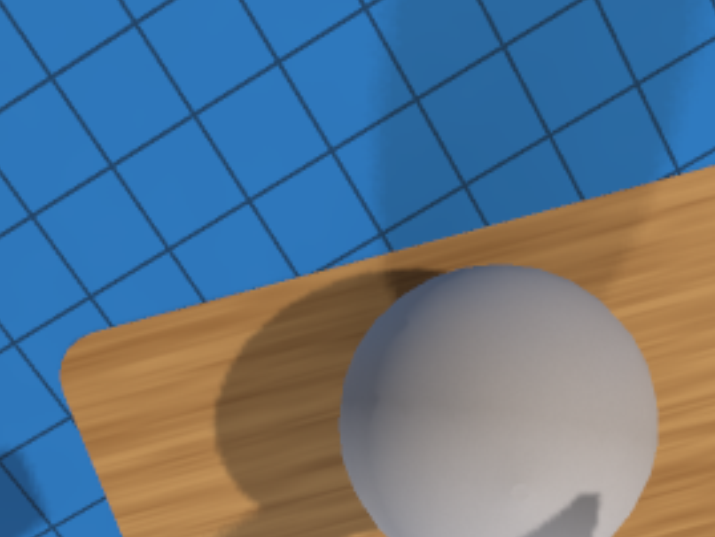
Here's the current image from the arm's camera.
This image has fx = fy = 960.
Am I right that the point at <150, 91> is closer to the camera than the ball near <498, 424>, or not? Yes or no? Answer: no
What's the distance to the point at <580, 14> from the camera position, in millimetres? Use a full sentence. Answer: From the lens, the point at <580, 14> is about 182 millimetres away.
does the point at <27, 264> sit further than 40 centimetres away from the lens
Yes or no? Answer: no
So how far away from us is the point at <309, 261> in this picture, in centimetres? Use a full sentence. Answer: In this image, the depth of the point at <309, 261> is roughly 19.3 centimetres.
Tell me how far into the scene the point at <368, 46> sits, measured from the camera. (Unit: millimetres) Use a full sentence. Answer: The estimated depth of the point at <368, 46> from the camera is 184 millimetres.
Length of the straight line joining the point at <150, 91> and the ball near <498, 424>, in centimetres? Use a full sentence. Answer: The actual distance between the point at <150, 91> and the ball near <498, 424> is close to 9.3 centimetres.
